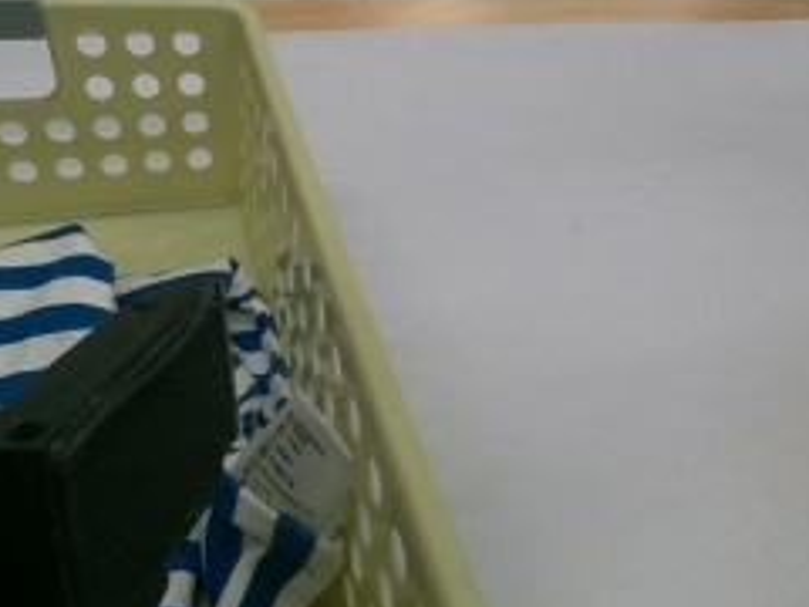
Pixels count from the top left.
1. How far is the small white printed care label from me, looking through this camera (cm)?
It's about 15.8 cm away.
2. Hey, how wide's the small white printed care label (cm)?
2.4 cm, roughly.
